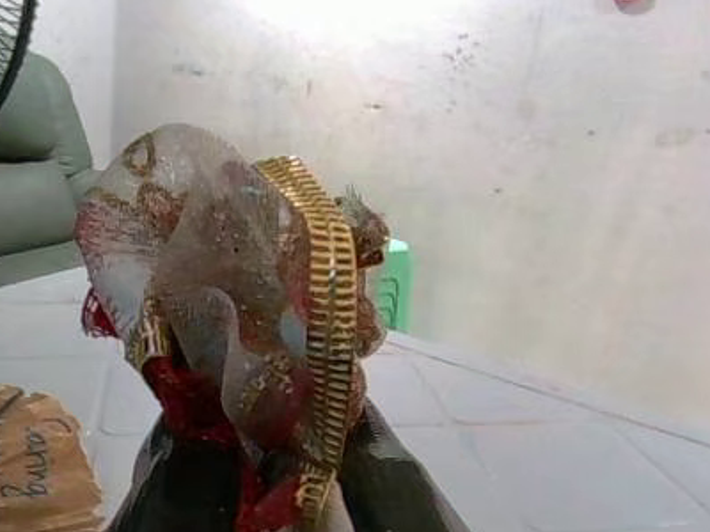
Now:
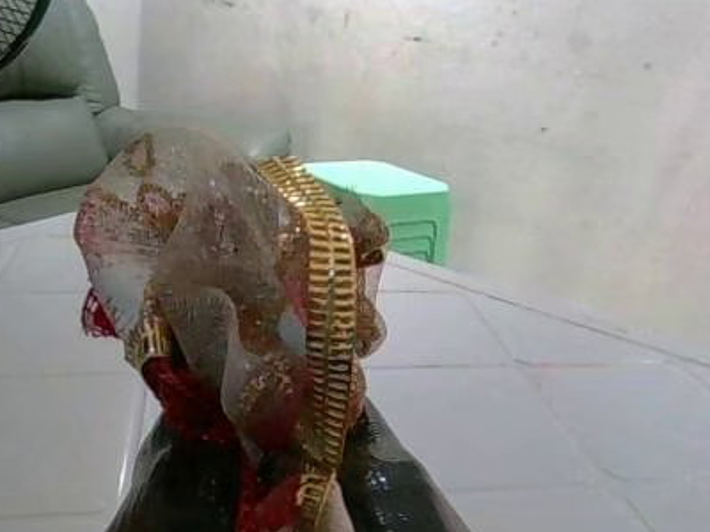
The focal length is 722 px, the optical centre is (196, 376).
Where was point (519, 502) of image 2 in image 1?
out of view
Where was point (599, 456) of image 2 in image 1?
[524, 511]
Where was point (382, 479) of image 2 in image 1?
on the gripper
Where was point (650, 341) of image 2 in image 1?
[580, 398]
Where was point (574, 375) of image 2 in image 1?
[506, 432]
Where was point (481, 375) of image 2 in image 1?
[419, 434]
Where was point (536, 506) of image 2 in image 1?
out of view
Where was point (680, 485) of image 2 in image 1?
out of view
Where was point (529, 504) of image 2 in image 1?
out of view
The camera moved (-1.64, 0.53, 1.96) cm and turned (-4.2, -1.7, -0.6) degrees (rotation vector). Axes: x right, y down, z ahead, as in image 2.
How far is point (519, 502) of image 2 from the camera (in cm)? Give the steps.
Match in image 1: out of view, so can't triangulate
Depth by eye ≈ 31.0 cm
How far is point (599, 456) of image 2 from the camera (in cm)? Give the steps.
Match in image 1: (524, 511)
Lens distortion: small
With the camera's turn undone = (524, 511) rotated by (4.2, 1.7, 0.6) degrees = (545, 462)
Parallax in x = 545 − 599 = -54 px
Pixels from centre = 545 − 196 = 349 px
Depth = (focal length × move right − pixels from centre × move ahead) / parallax = (722 × (-1.64) − 349 × 1.96) / (-54) = (-1184.08 − 684.04) / (-54) = -1868.12 / (-54) = 34.6 cm
